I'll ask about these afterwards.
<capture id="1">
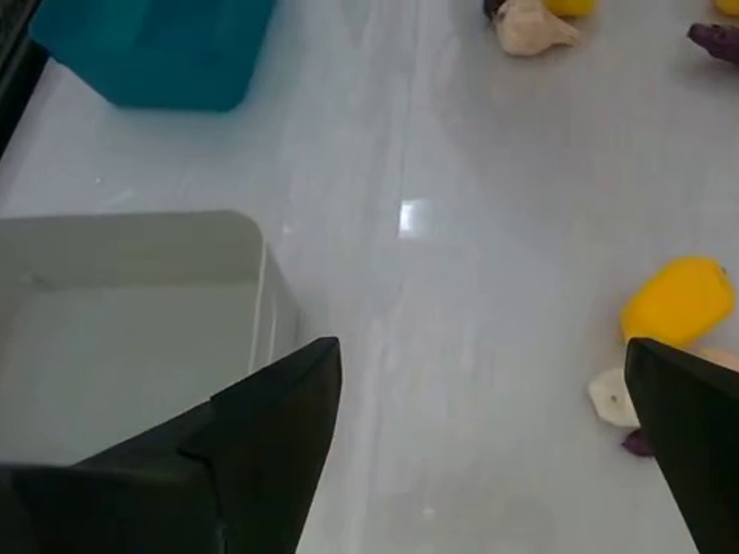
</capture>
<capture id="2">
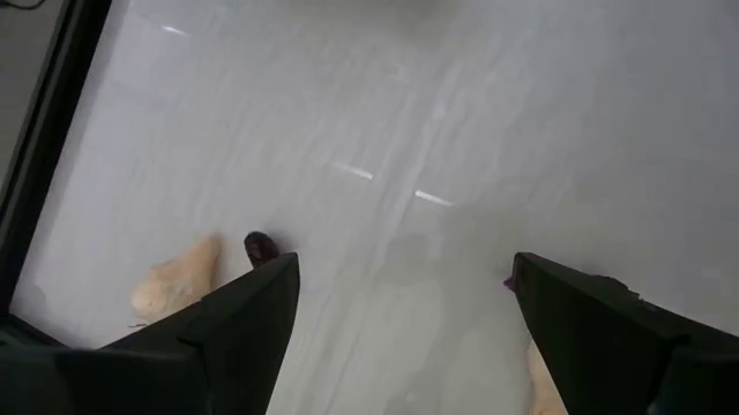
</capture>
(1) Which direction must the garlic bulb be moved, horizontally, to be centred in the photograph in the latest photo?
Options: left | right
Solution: right
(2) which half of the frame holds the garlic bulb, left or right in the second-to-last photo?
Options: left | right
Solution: right
